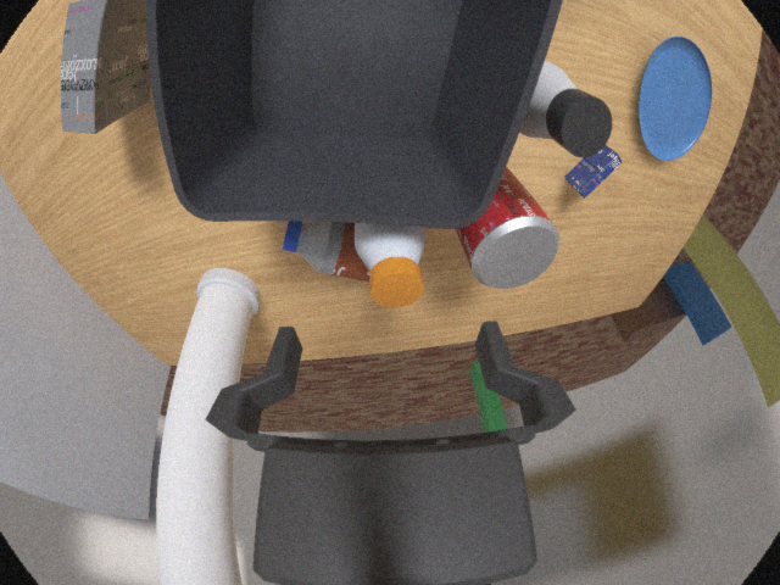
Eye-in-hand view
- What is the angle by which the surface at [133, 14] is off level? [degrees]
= 90
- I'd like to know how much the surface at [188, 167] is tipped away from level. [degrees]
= 90
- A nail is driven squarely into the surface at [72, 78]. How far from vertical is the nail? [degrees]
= 0
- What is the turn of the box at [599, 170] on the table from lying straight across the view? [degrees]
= 56
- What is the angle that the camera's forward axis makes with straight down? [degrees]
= 51
